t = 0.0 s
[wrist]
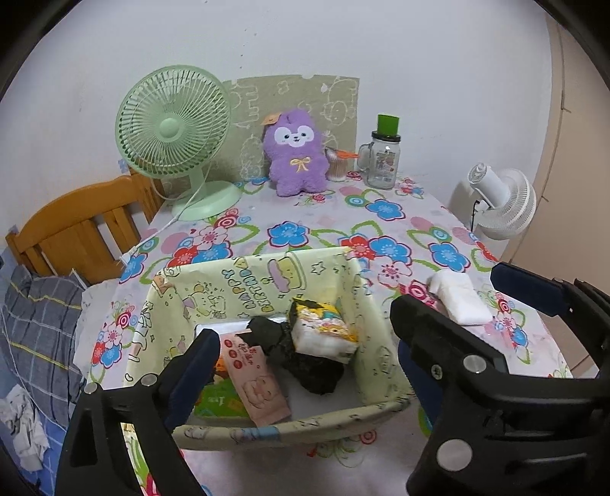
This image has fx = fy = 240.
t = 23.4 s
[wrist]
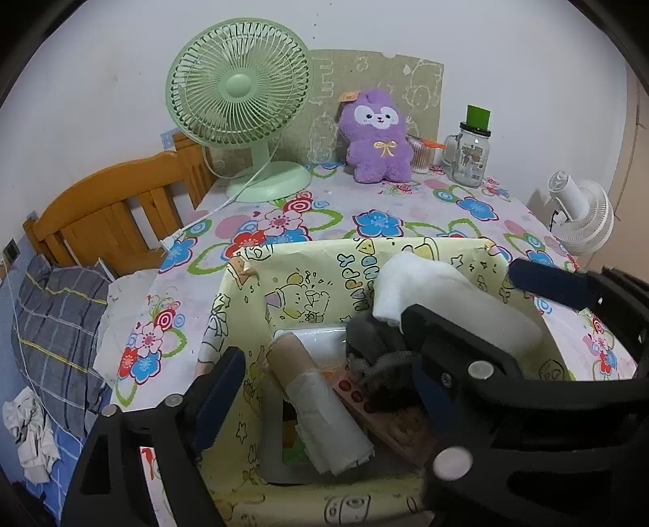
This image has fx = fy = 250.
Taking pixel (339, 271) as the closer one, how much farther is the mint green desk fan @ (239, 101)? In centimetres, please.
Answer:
8.4 cm
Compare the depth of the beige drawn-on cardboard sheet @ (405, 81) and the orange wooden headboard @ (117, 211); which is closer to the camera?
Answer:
The beige drawn-on cardboard sheet
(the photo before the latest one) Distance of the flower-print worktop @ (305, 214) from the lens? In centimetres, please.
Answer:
46.0 cm
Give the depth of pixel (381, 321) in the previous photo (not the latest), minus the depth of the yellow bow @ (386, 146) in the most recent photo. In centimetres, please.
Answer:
-25.5 cm
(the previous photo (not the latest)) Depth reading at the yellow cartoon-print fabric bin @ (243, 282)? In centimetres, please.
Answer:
22.3 cm
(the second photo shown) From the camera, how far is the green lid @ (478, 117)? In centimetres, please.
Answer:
36.0 cm
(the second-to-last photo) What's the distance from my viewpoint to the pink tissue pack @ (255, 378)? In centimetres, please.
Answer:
18.8 cm
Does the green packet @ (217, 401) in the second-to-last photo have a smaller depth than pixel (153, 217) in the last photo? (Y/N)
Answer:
Y
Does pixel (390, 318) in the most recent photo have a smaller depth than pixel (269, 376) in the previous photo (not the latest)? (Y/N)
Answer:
Y
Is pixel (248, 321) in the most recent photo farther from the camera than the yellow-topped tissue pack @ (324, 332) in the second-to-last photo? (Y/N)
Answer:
N
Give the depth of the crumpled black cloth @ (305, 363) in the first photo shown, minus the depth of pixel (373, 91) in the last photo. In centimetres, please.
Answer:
-22.4 cm
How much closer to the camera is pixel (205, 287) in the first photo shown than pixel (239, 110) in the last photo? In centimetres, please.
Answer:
4.9 cm
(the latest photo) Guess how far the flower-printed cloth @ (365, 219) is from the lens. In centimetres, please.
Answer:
36.3 cm
